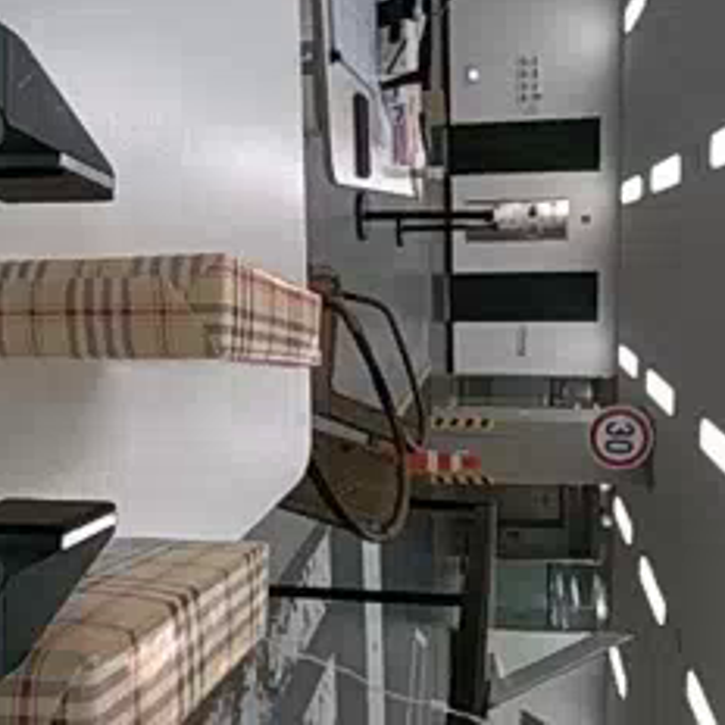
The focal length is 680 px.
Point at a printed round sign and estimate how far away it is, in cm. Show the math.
Position in the image: (620, 439)
Edges: (621, 407), (621, 470)
Span in the image = 470 - 407 = 63 px
True span ~ 45.0 cm
Depth = focal length * true span / span in the image = 680 * 45.0 / 63 = 485.7 cm
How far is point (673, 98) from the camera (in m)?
6.900
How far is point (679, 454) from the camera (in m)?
6.633
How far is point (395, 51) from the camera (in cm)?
143.4
